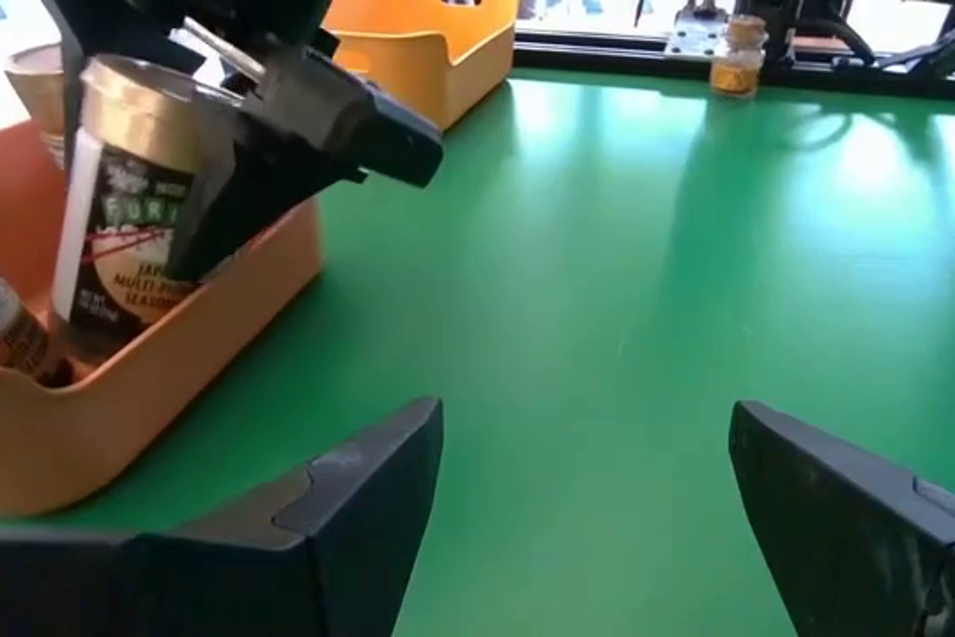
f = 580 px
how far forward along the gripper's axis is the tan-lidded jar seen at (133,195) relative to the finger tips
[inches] 4.0 in
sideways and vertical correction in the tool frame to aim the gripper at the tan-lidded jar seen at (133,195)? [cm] Left 14.9 cm, up 3.1 cm
